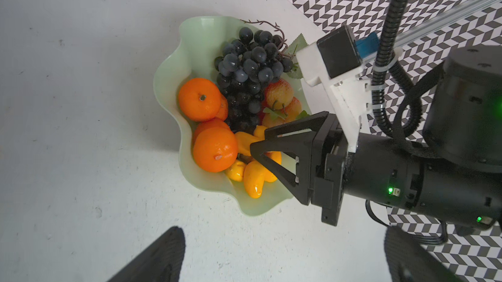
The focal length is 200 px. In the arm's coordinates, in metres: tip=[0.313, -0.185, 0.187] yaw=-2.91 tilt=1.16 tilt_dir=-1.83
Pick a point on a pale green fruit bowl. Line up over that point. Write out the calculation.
Pale green fruit bowl: at (168, 72)
Going straight down, the gripper lands at: (148, 228)
Offset right in the picture ≈ -0.035 m (measured parallel to the ground, though from here the point appears right of the landing spot)
Offset up in the picture ≈ 0.118 m
Picture right, in the arm's axes = (cos(yaw), sin(yaw)) = (cos(-2.91), sin(-2.91)) = (-0.973, -0.230)
Picture up, in the arm's axes = (-sin(yaw), cos(yaw)) = (0.230, -0.973)
Move = offset right · picture right + offset up · picture up = -0.035 · (-0.973, -0.230) + 0.118 · (0.230, -0.973) = (0.061, -0.107) m
Goal = tip + move = (0.313, -0.185) + (0.061, -0.107) = (0.374, -0.292) m
Distance to move = √(0.061² + (-0.107)²) = 0.123 m
Lined up already (within 0.02 m)? 0.123 ≥ 0.02, so no
